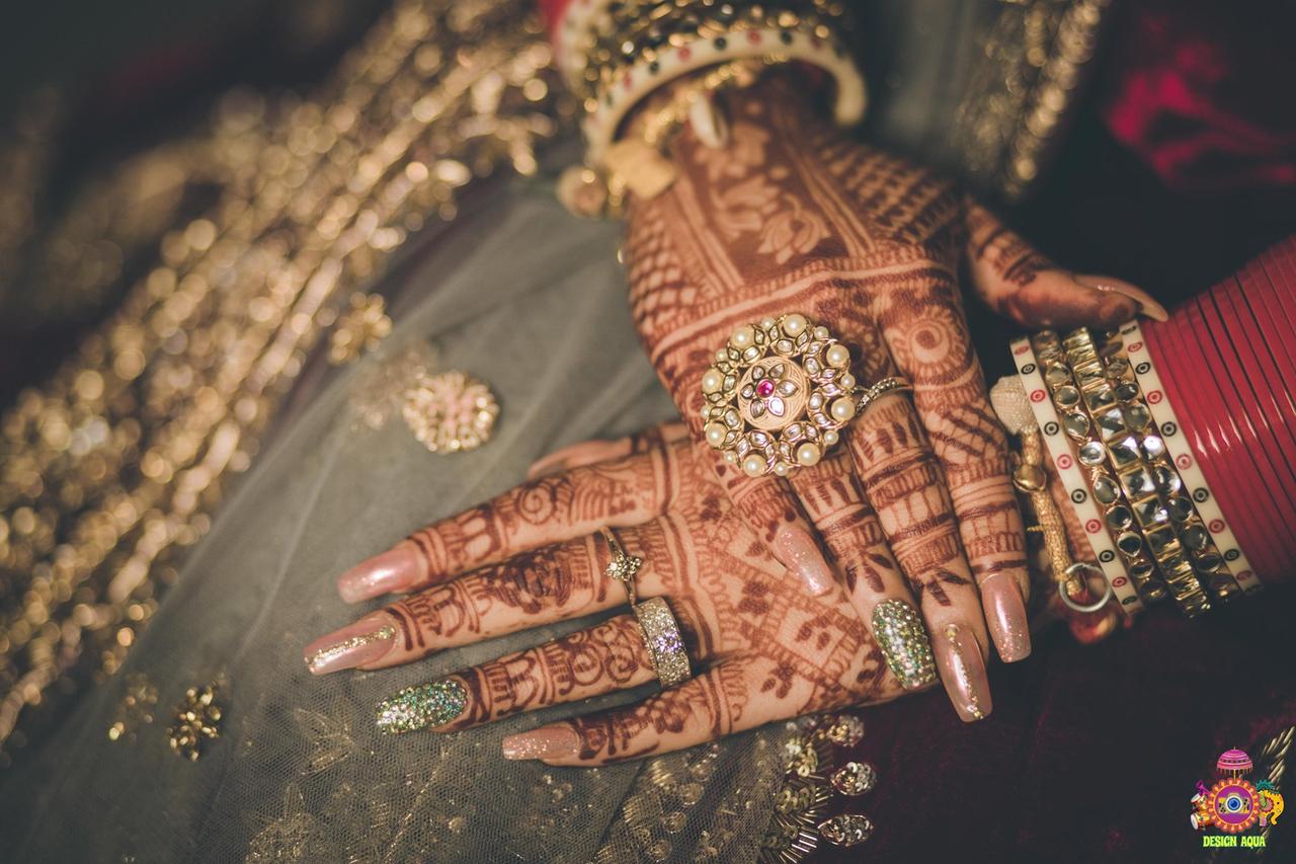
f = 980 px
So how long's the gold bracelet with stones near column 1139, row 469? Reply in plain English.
Measured end to end, the gold bracelet with stones near column 1139, row 469 is approximately 69mm.

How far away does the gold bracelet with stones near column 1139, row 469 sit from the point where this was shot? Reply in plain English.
The z-distance from the camera to the gold bracelet with stones near column 1139, row 469 is 218mm.

